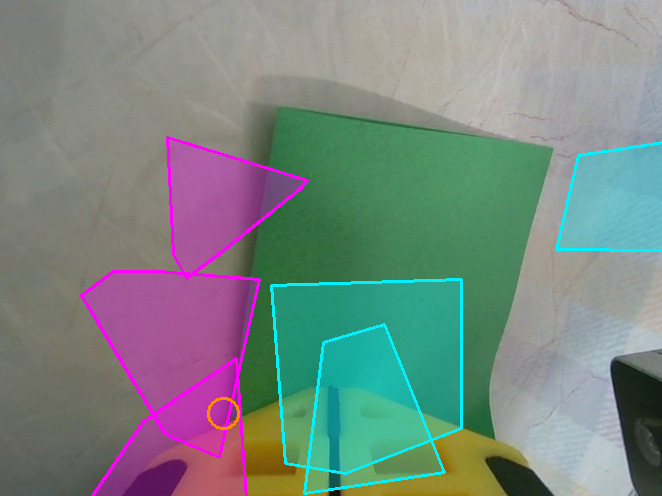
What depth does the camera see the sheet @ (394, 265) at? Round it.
Estimated at 9 cm.
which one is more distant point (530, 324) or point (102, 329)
point (530, 324)
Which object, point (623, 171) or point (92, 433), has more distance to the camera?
point (623, 171)
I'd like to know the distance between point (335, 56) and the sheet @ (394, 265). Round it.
4 cm or so.
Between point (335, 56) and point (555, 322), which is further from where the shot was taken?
I think point (555, 322).
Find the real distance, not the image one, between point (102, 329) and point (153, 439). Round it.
Just about 2 cm.
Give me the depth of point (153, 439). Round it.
Depth: 7 cm.
